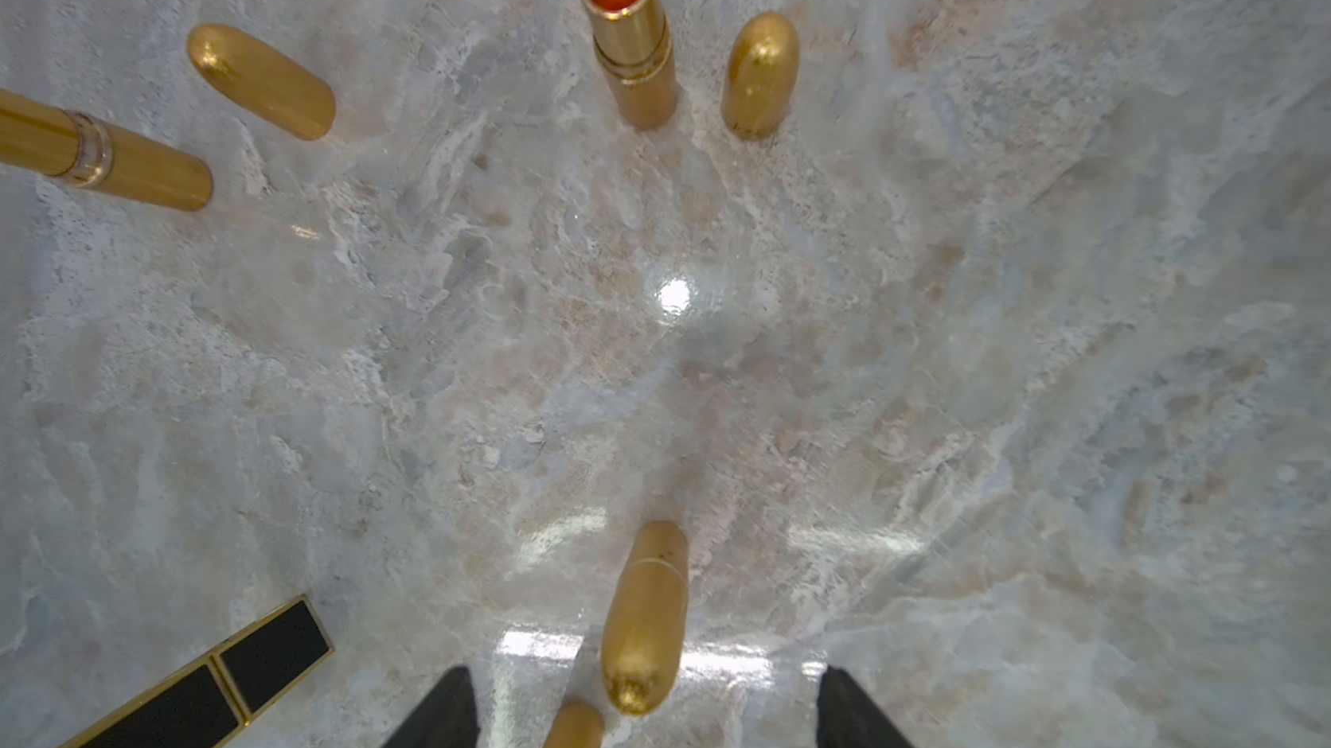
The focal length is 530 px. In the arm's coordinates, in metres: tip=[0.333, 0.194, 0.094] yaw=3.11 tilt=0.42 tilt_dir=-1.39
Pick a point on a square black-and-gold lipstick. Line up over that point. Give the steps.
Square black-and-gold lipstick: at (162, 722)
Spot straight below the gripper: (663, 653)
Error right in the picture ≈ -0.131 m
Error up in the picture ≈ -0.032 m
Picture right, in the arm's axes = (cos(yaw), sin(yaw)) = (cos(3.11), sin(3.11)) = (-1.000, 0.032)
Picture up, in the arm's axes = (-sin(yaw), cos(yaw)) = (-0.032, -1.000)
Move = error right × picture right + error up × picture up = -0.131 × (-1.000, 0.032) + (-0.032) × (-0.032, -1.000) = (0.132, 0.028) m
Goal = tip + move = (0.333, 0.194) + (0.132, 0.028) = (0.465, 0.222) m
Length of the move = √(0.132² + 0.028²) = 0.135 m
Lined up to begin with (within 0.02 m)? 0.135 ≥ 0.02, so no
